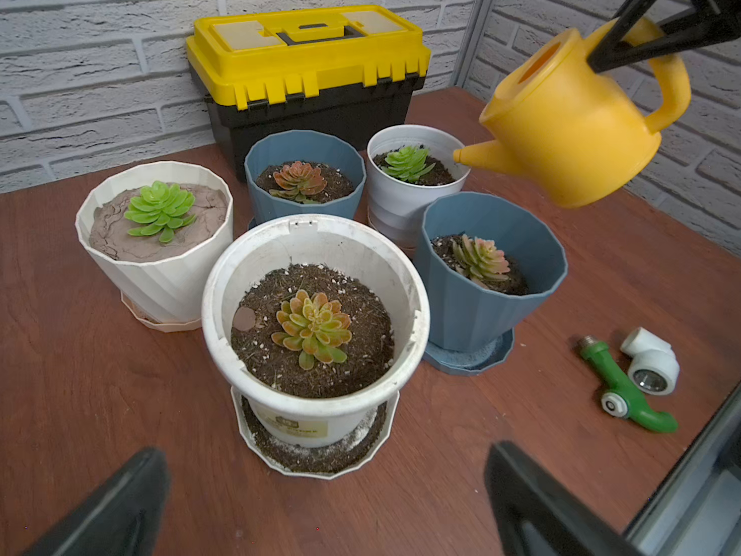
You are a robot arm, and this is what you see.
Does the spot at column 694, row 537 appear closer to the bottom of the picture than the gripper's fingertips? Yes.
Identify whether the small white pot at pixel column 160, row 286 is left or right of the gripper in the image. Left.
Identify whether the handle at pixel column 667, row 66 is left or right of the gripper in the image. Right.
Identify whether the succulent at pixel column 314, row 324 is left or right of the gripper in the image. Left.
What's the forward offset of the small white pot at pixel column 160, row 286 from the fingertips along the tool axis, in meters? 0.202 meters.
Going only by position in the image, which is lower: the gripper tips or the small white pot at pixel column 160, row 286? The gripper tips.
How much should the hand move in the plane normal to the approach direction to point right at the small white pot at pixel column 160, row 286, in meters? Left: 0.151 meters and down: 0.067 meters.
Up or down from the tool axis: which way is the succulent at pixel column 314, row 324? Down.
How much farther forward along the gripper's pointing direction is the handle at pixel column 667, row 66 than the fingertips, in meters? 0.226 meters.
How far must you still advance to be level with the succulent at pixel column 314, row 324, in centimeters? 15.7 centimeters.
